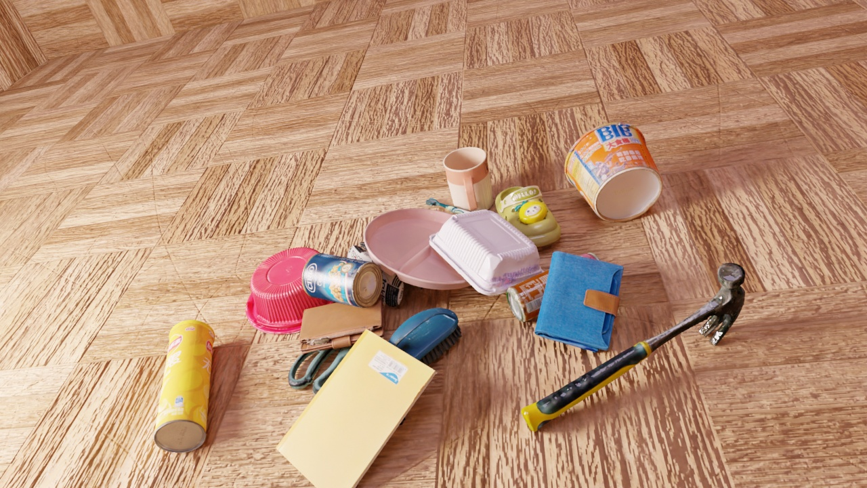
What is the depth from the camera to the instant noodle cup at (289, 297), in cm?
109.4
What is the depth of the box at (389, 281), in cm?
108.0
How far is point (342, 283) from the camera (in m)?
0.96
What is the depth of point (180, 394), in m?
0.91
